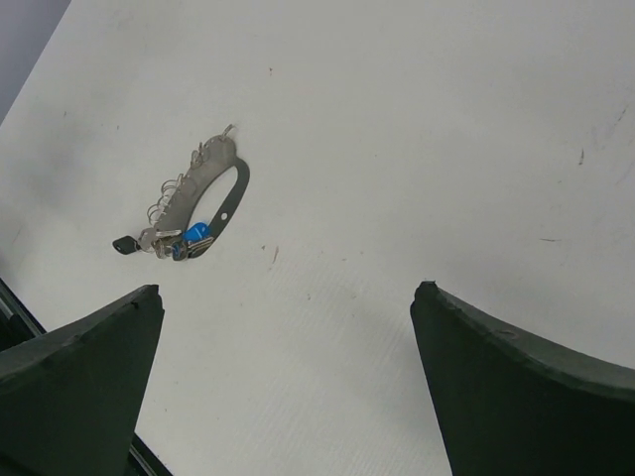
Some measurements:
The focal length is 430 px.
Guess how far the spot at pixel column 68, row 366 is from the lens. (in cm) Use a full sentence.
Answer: The spot at pixel column 68, row 366 lies at roughly 8.3 cm from the camera.
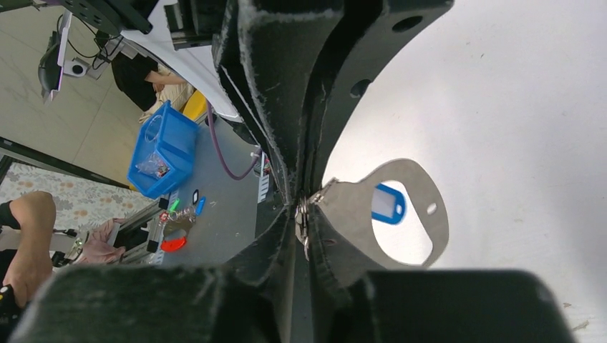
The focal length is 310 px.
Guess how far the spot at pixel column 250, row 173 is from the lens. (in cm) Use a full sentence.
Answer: The spot at pixel column 250, row 173 lies at roughly 64.1 cm from the camera.
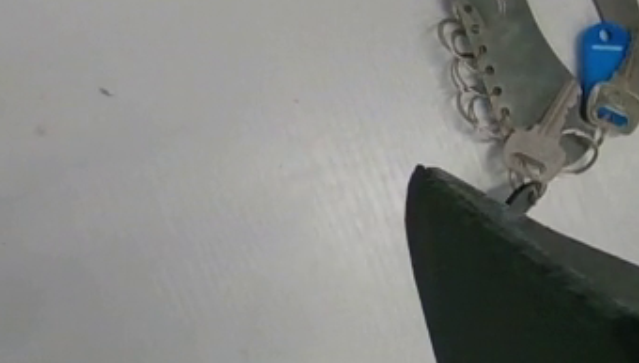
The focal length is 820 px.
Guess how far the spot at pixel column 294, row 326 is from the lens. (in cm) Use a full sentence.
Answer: The spot at pixel column 294, row 326 lies at roughly 37.7 cm from the camera.
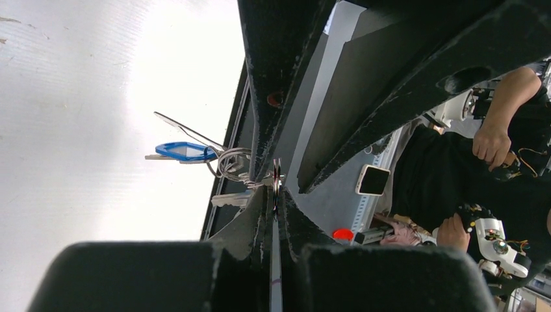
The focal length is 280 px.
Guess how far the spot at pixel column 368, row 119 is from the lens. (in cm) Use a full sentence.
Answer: The spot at pixel column 368, row 119 lies at roughly 8.2 cm from the camera.
